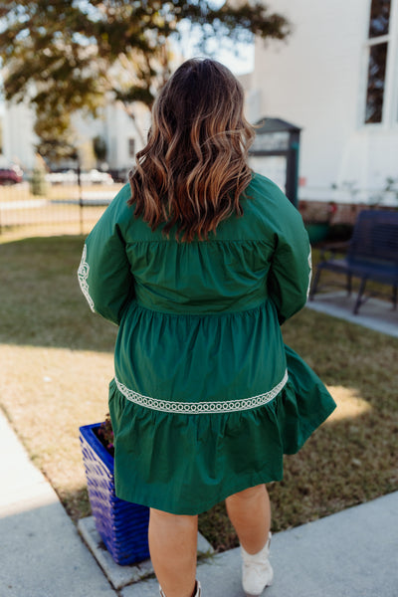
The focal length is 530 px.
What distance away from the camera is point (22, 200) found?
21.4 m

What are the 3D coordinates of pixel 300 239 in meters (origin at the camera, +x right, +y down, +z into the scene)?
(0.32, -0.19, 1.67)

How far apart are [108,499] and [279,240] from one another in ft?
4.06

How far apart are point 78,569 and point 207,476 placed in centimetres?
98

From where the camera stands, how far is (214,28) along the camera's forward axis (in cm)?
962

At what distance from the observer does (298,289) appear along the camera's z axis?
70.1 inches

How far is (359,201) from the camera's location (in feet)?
33.1

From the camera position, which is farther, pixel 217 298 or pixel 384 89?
pixel 384 89

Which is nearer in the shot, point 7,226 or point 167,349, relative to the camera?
point 167,349

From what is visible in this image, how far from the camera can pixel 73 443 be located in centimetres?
319

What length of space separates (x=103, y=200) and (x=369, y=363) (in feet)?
51.8

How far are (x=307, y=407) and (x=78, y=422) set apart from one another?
6.52 feet

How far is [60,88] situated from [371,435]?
11078 mm

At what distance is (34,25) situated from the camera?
9.38 meters

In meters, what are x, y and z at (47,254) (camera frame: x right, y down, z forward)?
(-2.93, -0.85, 10.22)

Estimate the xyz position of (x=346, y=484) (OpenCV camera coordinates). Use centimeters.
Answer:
(79, 99, 281)

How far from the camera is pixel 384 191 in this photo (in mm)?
9469

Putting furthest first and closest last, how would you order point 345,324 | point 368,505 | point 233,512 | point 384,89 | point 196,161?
point 384,89 > point 345,324 > point 368,505 > point 233,512 > point 196,161

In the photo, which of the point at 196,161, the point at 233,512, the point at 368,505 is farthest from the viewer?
the point at 368,505

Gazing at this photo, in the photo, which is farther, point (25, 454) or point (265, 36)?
point (265, 36)

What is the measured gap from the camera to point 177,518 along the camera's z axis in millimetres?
1650

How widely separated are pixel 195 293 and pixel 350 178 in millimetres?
9431

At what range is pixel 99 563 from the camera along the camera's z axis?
7.32ft
